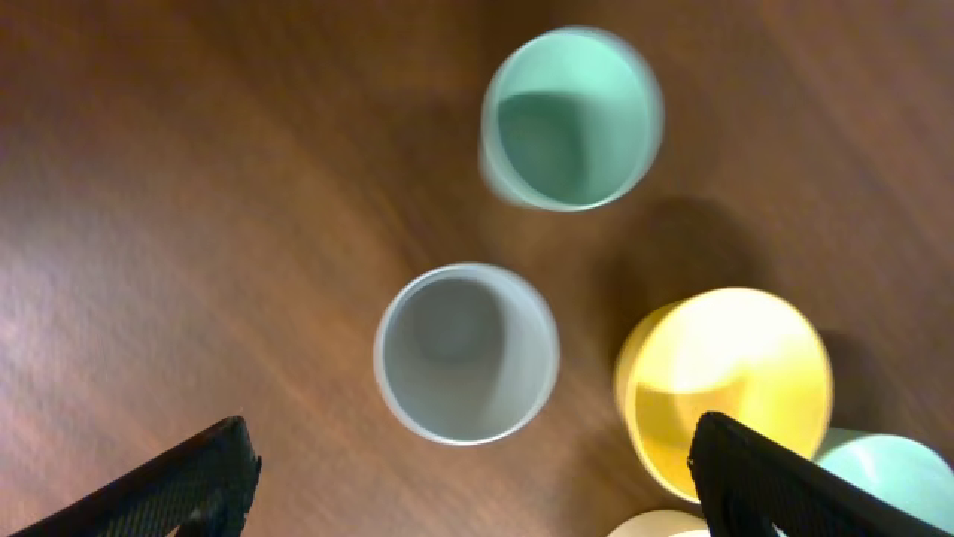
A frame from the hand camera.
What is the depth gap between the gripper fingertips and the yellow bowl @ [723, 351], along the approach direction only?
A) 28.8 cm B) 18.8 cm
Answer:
B
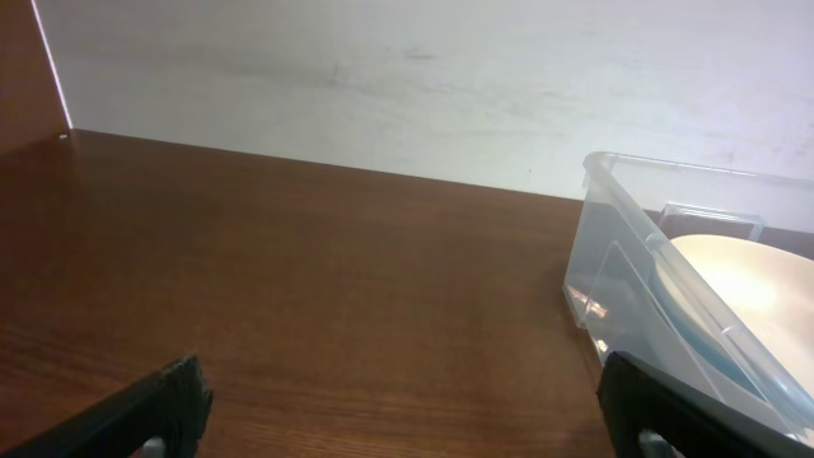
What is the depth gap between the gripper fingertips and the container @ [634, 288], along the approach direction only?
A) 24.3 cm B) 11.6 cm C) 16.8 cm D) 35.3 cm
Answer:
C
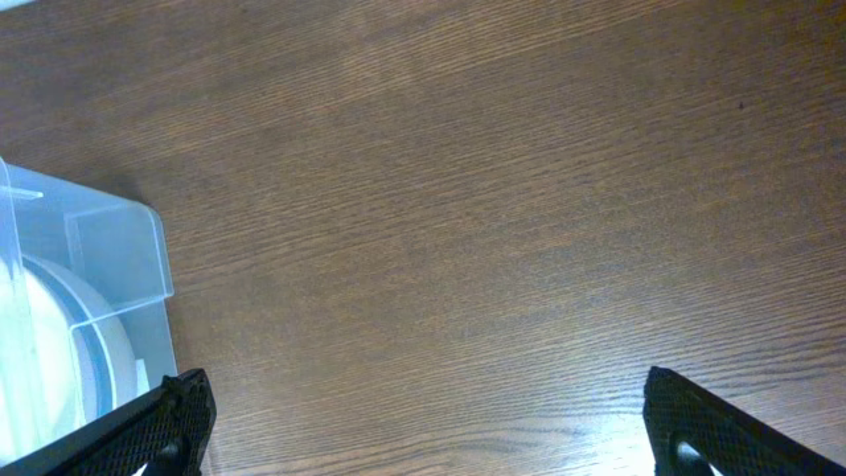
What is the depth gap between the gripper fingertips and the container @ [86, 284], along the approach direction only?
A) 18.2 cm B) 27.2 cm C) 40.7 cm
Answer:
A
